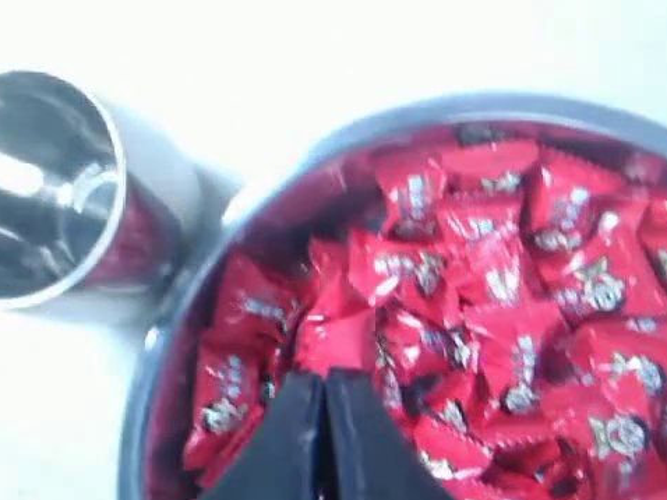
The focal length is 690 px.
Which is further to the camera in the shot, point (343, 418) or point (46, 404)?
point (46, 404)

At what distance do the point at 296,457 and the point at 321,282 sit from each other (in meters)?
0.15

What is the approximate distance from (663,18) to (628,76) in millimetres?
23

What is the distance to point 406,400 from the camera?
0.23 m

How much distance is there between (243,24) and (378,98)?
0.201 ft

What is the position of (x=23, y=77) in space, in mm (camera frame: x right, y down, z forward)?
(-88, -49, 194)

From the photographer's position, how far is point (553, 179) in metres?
0.22

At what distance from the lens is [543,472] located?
0.21m

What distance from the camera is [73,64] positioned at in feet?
0.90

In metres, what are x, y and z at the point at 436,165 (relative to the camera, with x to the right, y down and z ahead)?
(0.033, -0.027, 0.221)

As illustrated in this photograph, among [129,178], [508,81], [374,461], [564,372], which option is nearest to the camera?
[374,461]

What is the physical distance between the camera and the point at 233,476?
8.2cm

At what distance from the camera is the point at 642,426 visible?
0.19m

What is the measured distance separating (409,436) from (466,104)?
0.346ft

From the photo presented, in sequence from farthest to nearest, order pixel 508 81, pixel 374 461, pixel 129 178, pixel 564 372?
pixel 508 81 → pixel 564 372 → pixel 129 178 → pixel 374 461

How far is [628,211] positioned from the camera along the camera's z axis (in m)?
0.21

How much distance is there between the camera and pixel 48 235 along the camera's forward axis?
237mm

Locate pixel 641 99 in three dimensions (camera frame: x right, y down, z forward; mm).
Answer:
(107, -52, 240)

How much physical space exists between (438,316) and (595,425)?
5.6cm

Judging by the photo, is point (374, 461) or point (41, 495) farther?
point (41, 495)

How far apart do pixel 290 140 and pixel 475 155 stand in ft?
0.24

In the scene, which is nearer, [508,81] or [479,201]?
[479,201]

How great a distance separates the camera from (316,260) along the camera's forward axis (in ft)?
0.77
